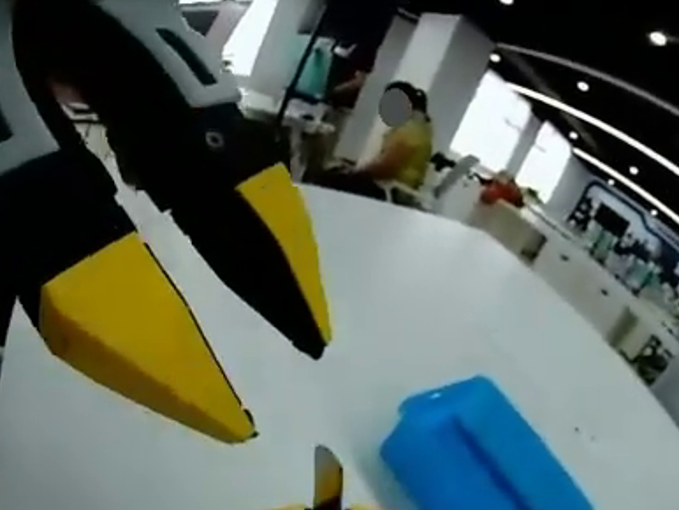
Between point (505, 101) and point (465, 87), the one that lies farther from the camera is point (505, 101).
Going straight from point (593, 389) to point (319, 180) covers 6.2 feet.
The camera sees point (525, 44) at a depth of 11.5 feet.
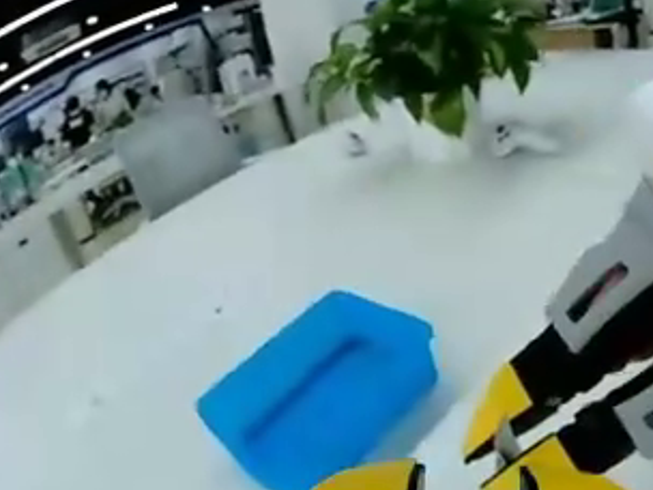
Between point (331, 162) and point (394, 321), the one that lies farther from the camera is point (331, 162).
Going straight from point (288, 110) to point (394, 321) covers 11.8 feet.
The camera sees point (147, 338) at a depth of 1.9 feet.
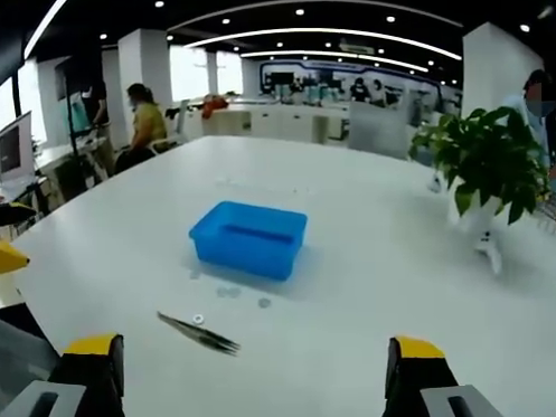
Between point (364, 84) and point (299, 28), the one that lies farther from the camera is point (364, 84).
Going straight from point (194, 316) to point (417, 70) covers 20.9 feet.
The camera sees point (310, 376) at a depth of 0.7 feet.
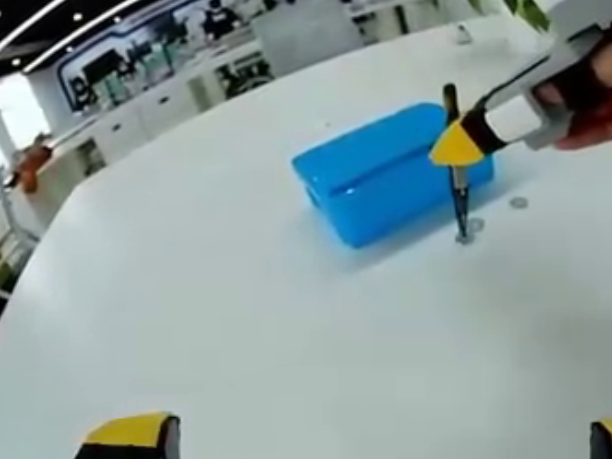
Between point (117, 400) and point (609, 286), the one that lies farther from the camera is point (117, 400).
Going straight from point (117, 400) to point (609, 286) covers 1.3 feet.
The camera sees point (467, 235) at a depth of 0.9 feet.
